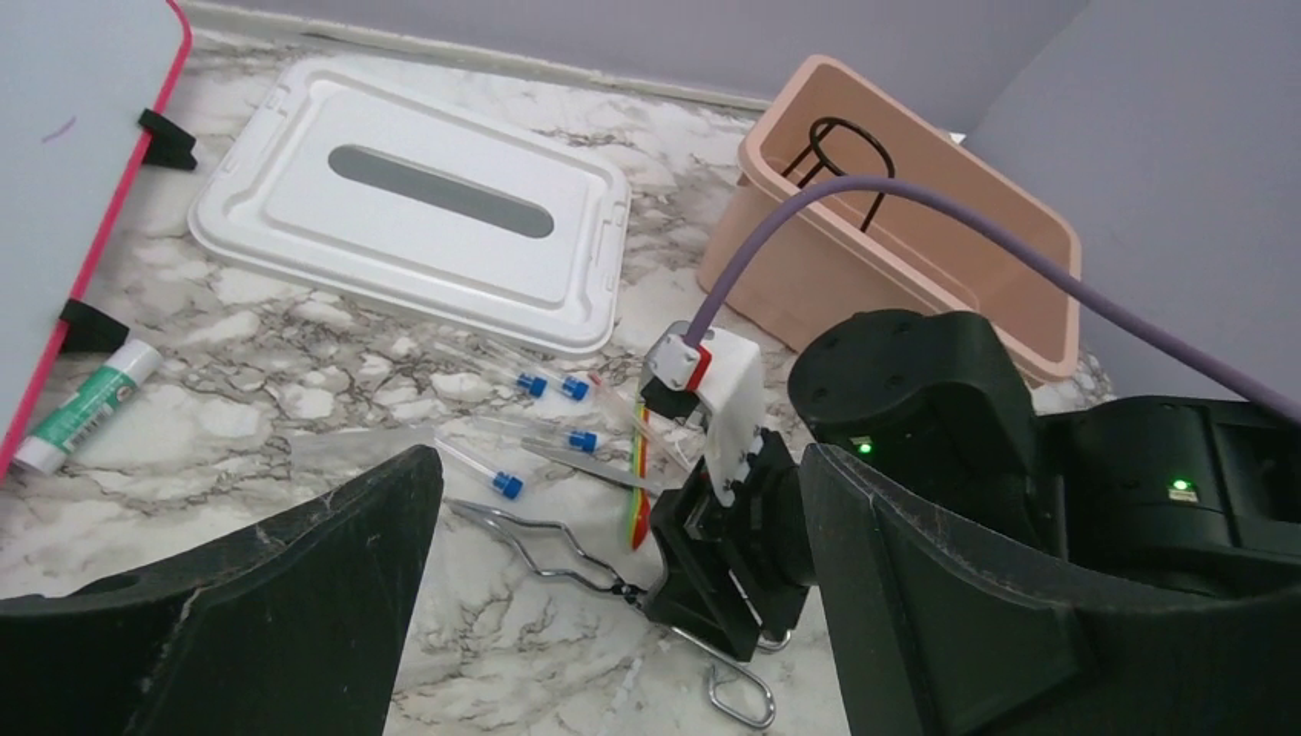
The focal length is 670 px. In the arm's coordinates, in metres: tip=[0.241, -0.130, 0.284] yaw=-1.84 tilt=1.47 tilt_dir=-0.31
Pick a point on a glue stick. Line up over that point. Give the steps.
Glue stick: at (60, 433)
Going straight down, the gripper lands at: (462, 675)
Offset right in the image ≈ -0.218 m
Offset up in the image ≈ 0.098 m
Image right, in the arm's axes = (cos(yaw), sin(yaw)) = (cos(-1.84), sin(-1.84)) = (-0.266, -0.964)
Image up, in the arm's axes = (-sin(yaw), cos(yaw)) = (0.964, -0.266)
Move = offset right × image right + offset up × image up = -0.218 × (-0.266, -0.964) + 0.098 × (0.964, -0.266) = (0.152, 0.184) m
Target = tip + move = (0.241, -0.130) + (0.152, 0.184) = (0.393, 0.054) m
Distance to move = √(0.152² + 0.184²) = 0.239 m
Lined up before moving (within 0.02 m)? 0.239 ≥ 0.02, so no
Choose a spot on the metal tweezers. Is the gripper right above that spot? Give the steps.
Metal tweezers: at (490, 517)
Going straight down, the gripper lands at: (462, 675)
Offset right in the image ≈ 0.003 m
Offset up in the image ≈ 0.091 m
Image right, in the arm's axes = (cos(yaw), sin(yaw)) = (cos(-1.84), sin(-1.84)) = (-0.266, -0.964)
Image up, in the arm's axes = (-sin(yaw), cos(yaw)) = (0.964, -0.266)
Move = offset right × image right + offset up × image up = 0.003 × (-0.266, -0.964) + 0.091 × (0.964, -0.266) = (0.087, -0.027) m
Target = tip + move = (0.241, -0.130) + (0.087, -0.027) = (0.328, -0.157) m
Distance to move = √(0.087² + (-0.027)²) = 0.091 m
Lined up (within 0.02 m)? 0.091 ≥ 0.02, so no
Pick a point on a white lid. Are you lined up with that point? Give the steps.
White lid: at (395, 200)
Going straight down, the gripper lands at: (462, 675)
Offset right in the image ≈ -0.100 m
Offset up in the image ≈ 0.316 m
Image right, in the arm's axes = (cos(yaw), sin(yaw)) = (cos(-1.84), sin(-1.84)) = (-0.266, -0.964)
Image up, in the arm's axes = (-sin(yaw), cos(yaw)) = (0.964, -0.266)
Move = offset right × image right + offset up × image up = -0.100 × (-0.266, -0.964) + 0.316 × (0.964, -0.266) = (0.331, 0.012) m
Target = tip + move = (0.241, -0.130) + (0.331, 0.012) = (0.572, -0.118) m
Distance to move = √(0.331² + 0.012²) = 0.331 m
Lined up (within 0.02 m)? 0.331 ≥ 0.02, so no
